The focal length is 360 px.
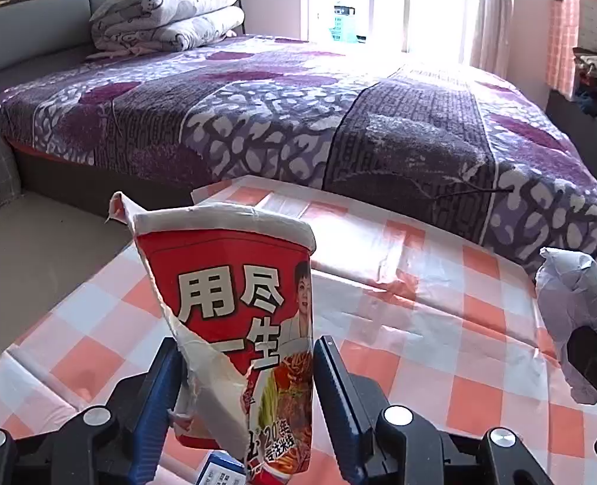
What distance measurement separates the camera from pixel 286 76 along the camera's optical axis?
33.12 inches

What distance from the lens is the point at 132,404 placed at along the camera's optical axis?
7.3 centimetres

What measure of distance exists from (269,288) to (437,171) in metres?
0.468

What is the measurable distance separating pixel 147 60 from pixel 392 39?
1.719 m

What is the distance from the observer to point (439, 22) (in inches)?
78.13

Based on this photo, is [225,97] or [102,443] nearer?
[102,443]

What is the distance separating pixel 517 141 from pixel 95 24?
179.7cm

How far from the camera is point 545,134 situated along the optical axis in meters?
0.671

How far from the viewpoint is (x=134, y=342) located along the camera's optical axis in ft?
0.984

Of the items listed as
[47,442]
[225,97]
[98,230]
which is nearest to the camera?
[47,442]

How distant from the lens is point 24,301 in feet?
2.118

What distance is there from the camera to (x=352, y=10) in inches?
88.11

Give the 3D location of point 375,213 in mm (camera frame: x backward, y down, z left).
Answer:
(-500, -40, -108)

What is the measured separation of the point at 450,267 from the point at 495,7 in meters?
2.188

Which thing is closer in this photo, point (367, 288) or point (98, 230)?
point (367, 288)

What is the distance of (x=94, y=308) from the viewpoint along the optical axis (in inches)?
12.84

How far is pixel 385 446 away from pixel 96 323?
1.075ft

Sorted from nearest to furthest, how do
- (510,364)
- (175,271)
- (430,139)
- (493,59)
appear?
(175,271), (510,364), (430,139), (493,59)

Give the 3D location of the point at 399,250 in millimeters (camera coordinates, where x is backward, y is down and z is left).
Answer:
(-430, 9, -123)

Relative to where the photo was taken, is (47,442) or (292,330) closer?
(47,442)

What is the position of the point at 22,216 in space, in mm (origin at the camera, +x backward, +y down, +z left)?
(-909, -95, 873)

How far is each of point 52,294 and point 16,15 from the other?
52.37 inches

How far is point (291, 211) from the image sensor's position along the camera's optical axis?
1.596 feet
